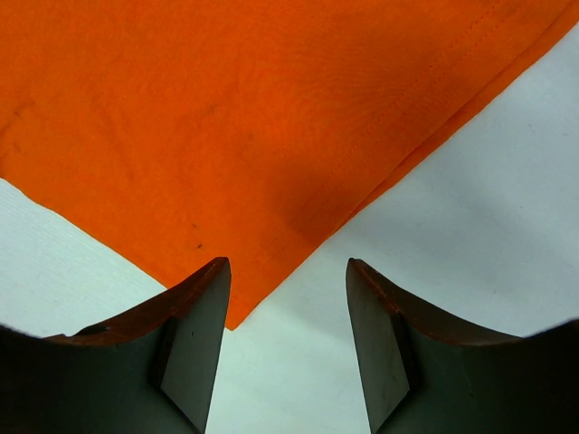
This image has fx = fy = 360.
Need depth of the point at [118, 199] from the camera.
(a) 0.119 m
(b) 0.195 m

(b)

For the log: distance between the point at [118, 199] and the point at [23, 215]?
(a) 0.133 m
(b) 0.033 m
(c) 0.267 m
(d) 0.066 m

(d)

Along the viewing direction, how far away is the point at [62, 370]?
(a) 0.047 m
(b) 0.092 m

(a)

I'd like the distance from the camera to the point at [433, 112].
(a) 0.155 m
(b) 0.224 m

(a)

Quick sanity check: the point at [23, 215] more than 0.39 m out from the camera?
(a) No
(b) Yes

(a)

